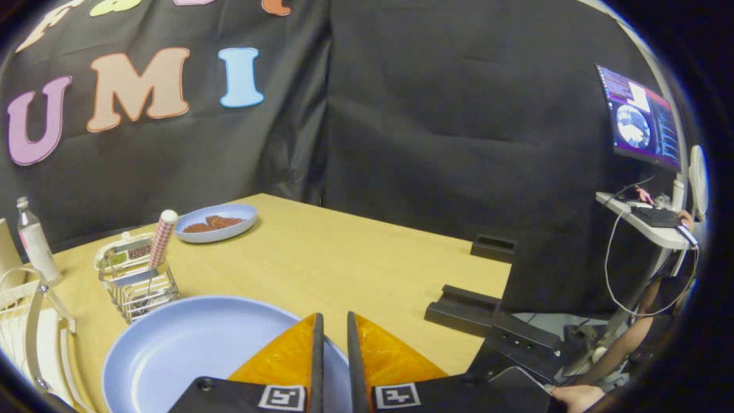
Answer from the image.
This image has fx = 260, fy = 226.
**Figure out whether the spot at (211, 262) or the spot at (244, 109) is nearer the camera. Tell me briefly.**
Closer: the spot at (211, 262)

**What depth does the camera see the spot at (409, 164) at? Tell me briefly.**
Maybe 90.7 centimetres.

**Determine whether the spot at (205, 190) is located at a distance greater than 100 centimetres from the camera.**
No.

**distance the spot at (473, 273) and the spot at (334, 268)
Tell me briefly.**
Just about 20.6 centimetres.

